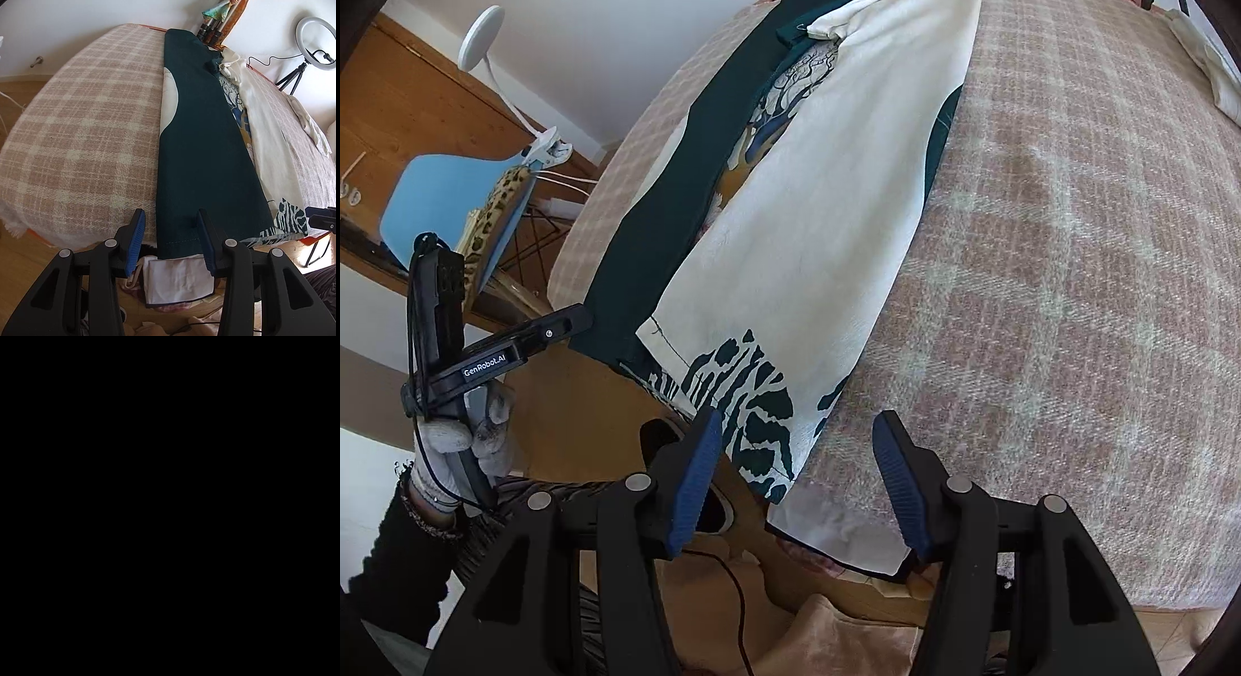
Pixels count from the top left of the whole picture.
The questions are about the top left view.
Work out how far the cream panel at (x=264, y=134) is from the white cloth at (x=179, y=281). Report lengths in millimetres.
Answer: 433 mm
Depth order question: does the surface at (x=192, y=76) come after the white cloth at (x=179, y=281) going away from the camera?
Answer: no
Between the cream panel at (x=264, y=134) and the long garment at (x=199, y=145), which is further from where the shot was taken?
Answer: the cream panel
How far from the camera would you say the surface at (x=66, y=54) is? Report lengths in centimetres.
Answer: 46.4 cm
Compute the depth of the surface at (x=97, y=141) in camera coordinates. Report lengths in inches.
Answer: 5.4 in
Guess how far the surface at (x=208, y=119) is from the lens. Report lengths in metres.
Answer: 0.185 m
